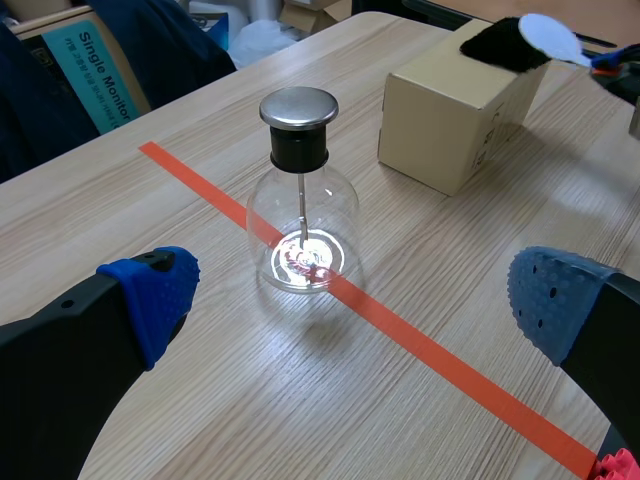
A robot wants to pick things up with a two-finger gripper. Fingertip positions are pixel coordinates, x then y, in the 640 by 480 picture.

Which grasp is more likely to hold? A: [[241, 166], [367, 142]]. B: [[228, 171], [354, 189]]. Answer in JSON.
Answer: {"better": "A", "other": "slips"}

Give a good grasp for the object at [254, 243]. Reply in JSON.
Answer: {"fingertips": [[250, 135], [343, 168]]}

